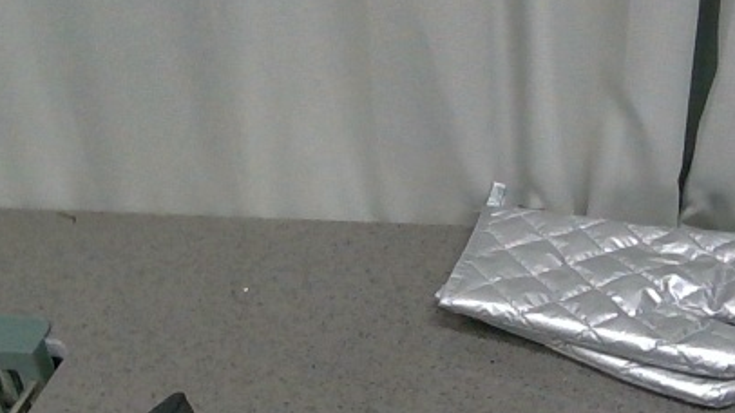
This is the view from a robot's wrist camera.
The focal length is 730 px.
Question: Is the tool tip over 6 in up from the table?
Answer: yes

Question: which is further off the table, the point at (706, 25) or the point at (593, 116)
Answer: point at (706, 25)

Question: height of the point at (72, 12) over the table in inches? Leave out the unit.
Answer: 7.0

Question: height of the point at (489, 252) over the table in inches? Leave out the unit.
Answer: 1.6

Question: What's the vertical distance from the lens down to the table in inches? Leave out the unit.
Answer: 13.0

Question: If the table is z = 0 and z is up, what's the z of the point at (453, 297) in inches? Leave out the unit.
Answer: 1.4

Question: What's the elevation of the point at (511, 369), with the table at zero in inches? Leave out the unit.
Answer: 0.0

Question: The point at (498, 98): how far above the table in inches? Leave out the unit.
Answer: 4.8

